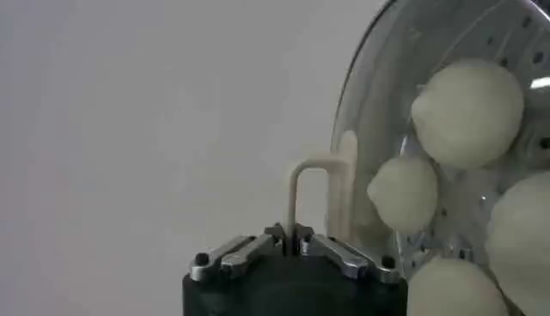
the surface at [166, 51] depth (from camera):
48.1 cm.
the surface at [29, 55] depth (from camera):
46.3 cm.
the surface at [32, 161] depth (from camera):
48.7 cm.
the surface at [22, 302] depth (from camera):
50.9 cm.
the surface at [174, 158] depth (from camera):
50.8 cm.
